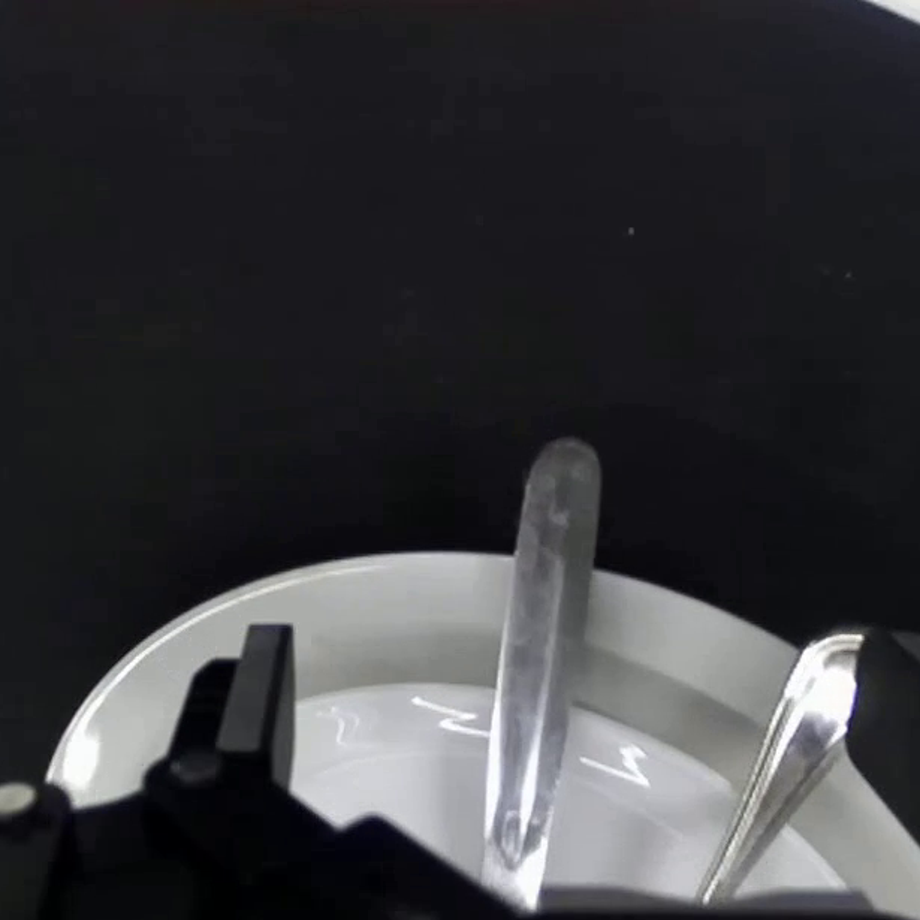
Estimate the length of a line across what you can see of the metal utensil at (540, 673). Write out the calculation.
Physical size: about 1.6 cm
Endpoints: (498, 667), (575, 678)
Apparent size = sqrt((575 - 498)^2 + (678 - 667)^2) = 78 px
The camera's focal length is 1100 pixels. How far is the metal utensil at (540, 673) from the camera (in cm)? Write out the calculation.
Depth = focal length * physical size / apparent size = 1100 * 1.6 / 78 = 22.6 cm
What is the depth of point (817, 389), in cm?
20.9
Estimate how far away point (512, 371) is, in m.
0.224
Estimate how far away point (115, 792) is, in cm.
27.6
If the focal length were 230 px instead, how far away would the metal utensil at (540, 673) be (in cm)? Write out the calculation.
Depth = focal length * physical size / apparent size = 230 * 1.6 / 78 = 4.7 cm
